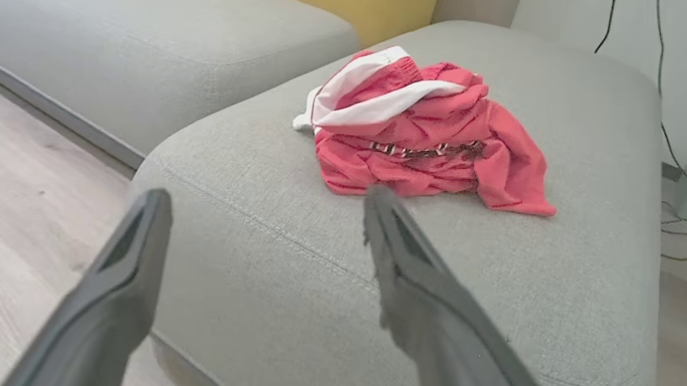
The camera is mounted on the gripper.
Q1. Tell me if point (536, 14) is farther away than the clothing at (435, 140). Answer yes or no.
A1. Yes

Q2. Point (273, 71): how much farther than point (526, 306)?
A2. Around 461 mm

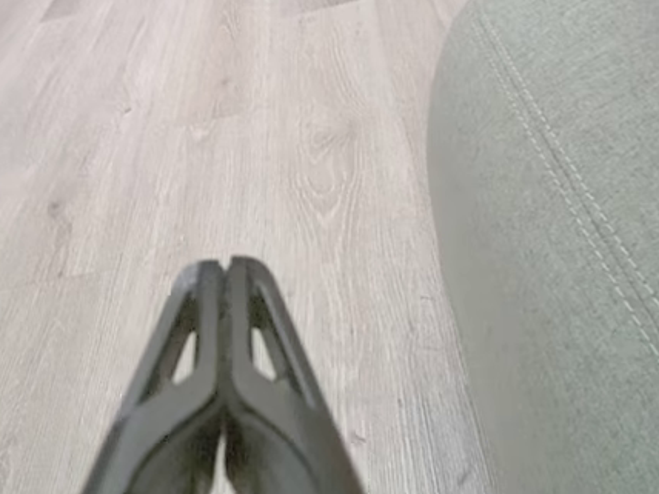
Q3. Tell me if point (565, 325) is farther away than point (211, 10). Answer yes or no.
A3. No

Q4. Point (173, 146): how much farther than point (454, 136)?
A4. Around 677 mm

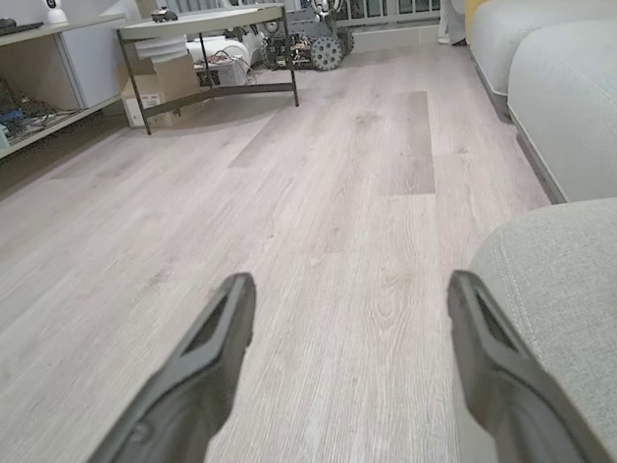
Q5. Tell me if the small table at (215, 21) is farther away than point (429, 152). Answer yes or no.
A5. Yes

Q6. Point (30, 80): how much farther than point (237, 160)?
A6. Around 333 mm

